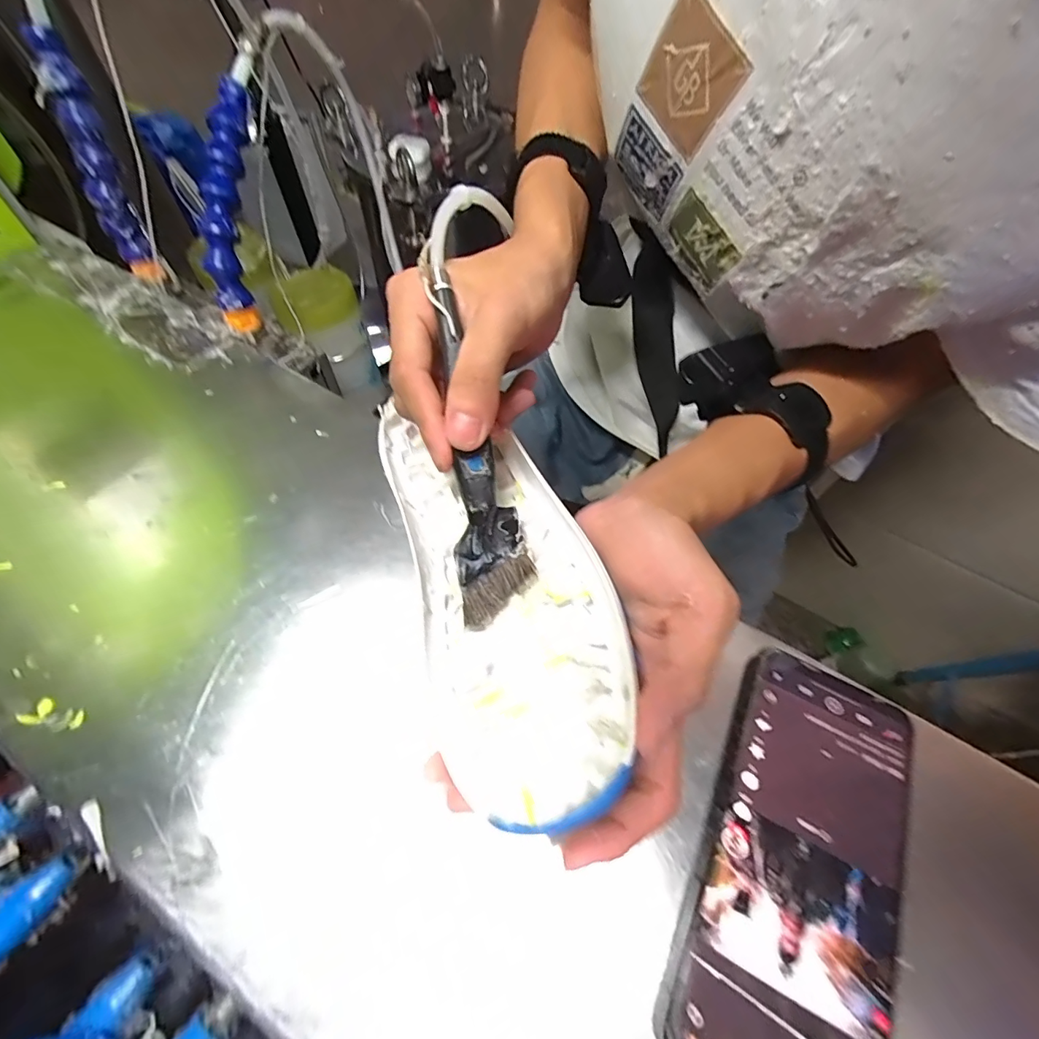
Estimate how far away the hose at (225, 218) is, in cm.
32.9
